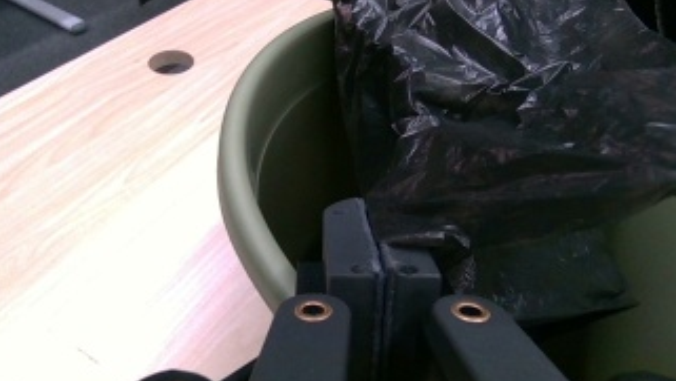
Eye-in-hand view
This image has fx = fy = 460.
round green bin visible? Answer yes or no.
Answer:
yes
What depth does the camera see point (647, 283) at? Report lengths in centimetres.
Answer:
21.0 centimetres
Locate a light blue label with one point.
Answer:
I don't see a light blue label.
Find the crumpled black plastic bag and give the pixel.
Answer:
(527, 89)
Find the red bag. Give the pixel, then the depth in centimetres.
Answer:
This photo doesn't show any red bag.
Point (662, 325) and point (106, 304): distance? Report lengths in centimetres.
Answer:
32.0 centimetres
